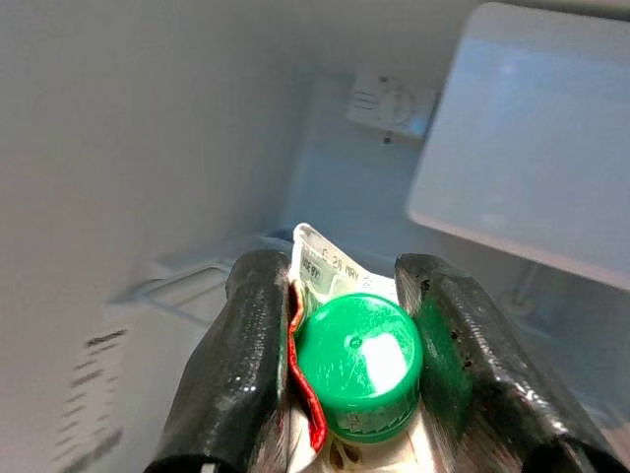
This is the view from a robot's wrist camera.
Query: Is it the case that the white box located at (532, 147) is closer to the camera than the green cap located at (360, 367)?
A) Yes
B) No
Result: B
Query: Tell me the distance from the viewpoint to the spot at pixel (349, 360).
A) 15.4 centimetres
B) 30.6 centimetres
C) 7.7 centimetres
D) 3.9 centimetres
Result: C
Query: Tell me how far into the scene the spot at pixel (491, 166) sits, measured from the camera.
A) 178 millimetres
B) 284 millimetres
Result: A
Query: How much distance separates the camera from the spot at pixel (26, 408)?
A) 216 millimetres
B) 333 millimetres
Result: A
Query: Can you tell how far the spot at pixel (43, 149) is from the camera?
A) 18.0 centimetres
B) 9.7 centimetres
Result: A
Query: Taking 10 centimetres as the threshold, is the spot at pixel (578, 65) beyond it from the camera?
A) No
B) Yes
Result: B
